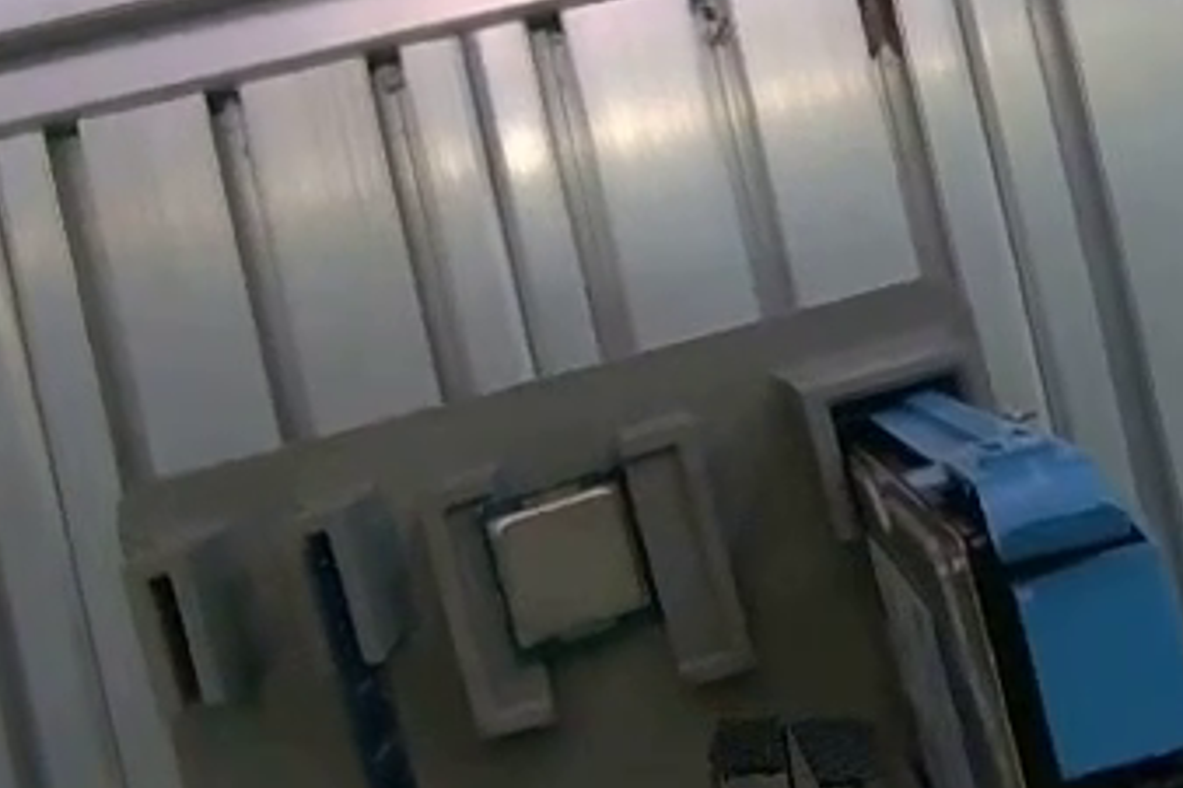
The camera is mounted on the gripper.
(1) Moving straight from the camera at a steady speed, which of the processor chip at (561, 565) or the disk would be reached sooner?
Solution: the disk
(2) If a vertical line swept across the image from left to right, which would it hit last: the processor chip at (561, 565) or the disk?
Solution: the disk
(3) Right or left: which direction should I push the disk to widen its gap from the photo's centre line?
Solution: right
